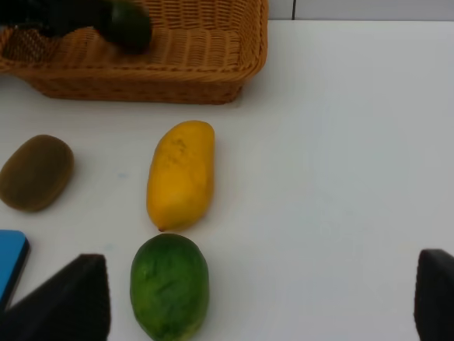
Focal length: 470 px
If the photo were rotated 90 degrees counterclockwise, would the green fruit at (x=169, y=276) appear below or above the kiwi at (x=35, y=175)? Above.
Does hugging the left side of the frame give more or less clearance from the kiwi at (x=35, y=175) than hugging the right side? Less.
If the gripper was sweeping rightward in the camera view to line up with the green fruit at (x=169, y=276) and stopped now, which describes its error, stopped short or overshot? Overshot.
